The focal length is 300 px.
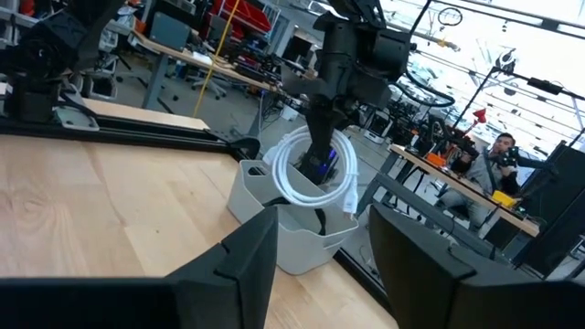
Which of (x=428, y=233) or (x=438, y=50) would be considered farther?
(x=438, y=50)

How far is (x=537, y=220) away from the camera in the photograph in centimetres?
236.7

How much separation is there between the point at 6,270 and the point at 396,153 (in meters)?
2.787

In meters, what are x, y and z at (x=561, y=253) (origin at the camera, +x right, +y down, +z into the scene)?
(2.297, 0.764, 2.529)

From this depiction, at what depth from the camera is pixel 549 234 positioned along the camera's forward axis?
8.340 feet

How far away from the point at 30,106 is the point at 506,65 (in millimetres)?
4337

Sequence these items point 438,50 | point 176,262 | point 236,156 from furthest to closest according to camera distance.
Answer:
1. point 438,50
2. point 236,156
3. point 176,262

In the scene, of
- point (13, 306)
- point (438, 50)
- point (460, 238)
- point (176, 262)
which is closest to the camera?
point (13, 306)

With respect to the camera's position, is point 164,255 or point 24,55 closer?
point 164,255

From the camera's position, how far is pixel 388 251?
0.286 feet

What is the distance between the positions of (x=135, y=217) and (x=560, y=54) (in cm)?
411.0

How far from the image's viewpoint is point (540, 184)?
257.3 centimetres

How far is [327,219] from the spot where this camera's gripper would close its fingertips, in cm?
43.2

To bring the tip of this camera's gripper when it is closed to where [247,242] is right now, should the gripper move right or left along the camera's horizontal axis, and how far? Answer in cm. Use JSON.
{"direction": "left", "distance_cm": 2.3}

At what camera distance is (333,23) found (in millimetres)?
435

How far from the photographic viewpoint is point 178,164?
1.836 feet

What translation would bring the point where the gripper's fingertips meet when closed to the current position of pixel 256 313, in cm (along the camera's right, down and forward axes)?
(-2.0, 1.8, -3.6)

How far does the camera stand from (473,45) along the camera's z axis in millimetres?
3873

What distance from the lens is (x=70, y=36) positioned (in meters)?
0.392

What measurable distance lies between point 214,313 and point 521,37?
4.449 m

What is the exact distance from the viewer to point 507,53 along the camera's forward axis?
348.5cm

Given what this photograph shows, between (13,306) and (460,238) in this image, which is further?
(460,238)

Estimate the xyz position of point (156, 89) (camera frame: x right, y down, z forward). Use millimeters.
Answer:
(-1121, -615, 2385)

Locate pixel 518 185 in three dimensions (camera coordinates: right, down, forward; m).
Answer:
(1.961, 0.175, 2.573)

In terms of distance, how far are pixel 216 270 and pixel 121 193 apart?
0.420 metres

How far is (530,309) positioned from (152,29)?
2.256m

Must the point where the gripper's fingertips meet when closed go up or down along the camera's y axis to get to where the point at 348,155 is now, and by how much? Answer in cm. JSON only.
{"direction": "up", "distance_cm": 3.2}
